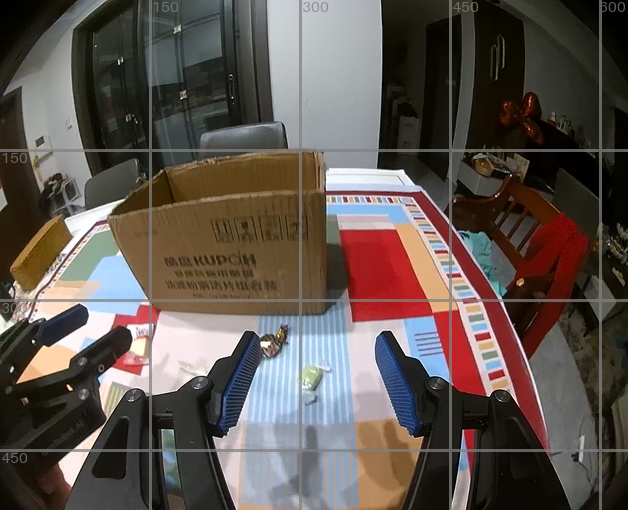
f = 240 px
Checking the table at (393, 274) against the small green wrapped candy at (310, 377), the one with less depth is the small green wrapped candy.
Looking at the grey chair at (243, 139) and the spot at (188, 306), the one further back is the grey chair at (243, 139).
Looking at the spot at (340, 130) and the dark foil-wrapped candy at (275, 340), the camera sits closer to the dark foil-wrapped candy at (275, 340).
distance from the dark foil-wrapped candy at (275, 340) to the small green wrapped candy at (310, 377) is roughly 2.1 inches
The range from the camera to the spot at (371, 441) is 6.8 inches.
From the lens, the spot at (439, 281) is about 12.2 inches away.
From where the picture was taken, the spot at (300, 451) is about 6.6 inches away.
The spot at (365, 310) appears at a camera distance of 11.0 inches.
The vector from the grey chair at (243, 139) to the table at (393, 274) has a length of 31.8 inches.
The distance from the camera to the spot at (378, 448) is 6.5 inches.
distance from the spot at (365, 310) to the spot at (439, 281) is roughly 4.8 inches
